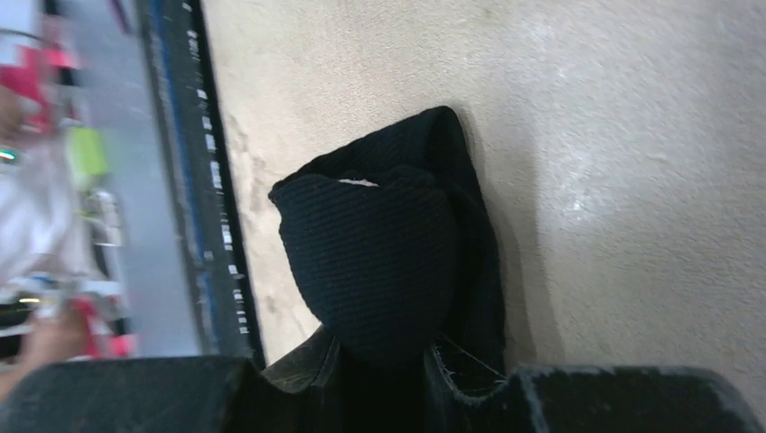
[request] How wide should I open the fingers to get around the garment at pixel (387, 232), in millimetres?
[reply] About 58 mm
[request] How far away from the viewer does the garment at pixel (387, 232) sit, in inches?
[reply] About 3.8 in
